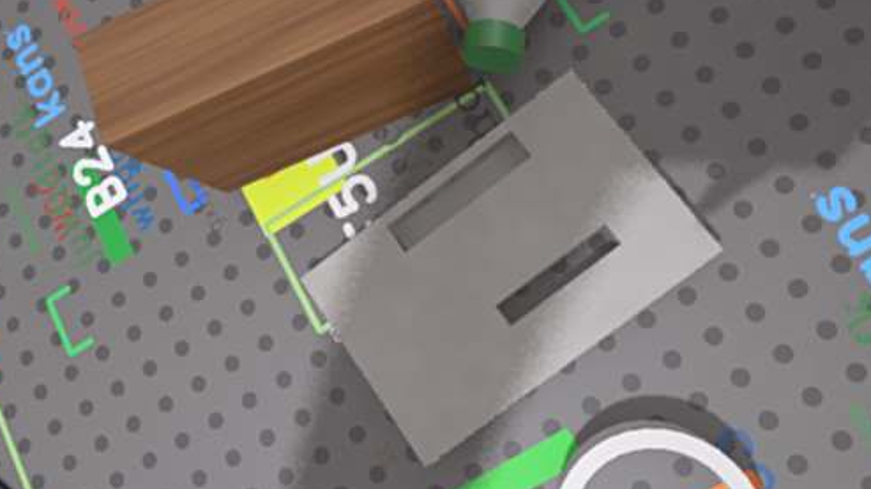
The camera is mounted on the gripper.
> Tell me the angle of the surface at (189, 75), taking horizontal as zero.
0 deg.
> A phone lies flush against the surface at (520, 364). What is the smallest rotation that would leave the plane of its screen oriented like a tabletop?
0 deg.
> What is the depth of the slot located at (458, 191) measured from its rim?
1.3 centimetres.
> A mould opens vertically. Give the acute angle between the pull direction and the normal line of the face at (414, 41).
90 deg.
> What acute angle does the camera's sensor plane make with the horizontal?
15 deg.
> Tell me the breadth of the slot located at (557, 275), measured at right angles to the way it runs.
1.3 centimetres.
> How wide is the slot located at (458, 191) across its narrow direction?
1.8 centimetres.
